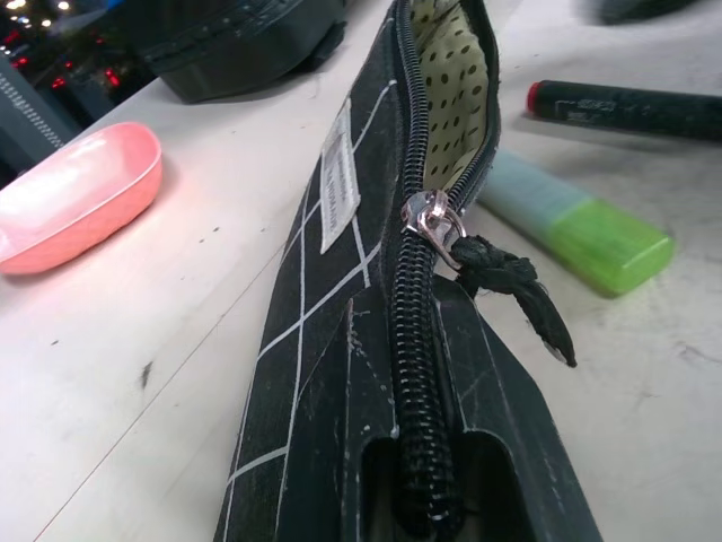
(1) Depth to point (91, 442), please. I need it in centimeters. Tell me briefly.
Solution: Looking through the camera, point (91, 442) is about 18.9 cm away.
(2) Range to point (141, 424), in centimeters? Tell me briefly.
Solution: Along the camera's viewing axis, point (141, 424) is 18.8 cm out.
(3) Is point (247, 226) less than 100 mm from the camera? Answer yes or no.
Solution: No.
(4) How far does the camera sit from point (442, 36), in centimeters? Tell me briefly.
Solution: In camera coordinates, point (442, 36) has a depth of 14.1 cm.
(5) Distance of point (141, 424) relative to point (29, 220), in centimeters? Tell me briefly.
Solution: The distance of point (29, 220) from point (141, 424) is about 24.1 cm.
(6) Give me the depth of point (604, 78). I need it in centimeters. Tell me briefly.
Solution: From the lens, point (604, 78) is about 24.1 cm away.
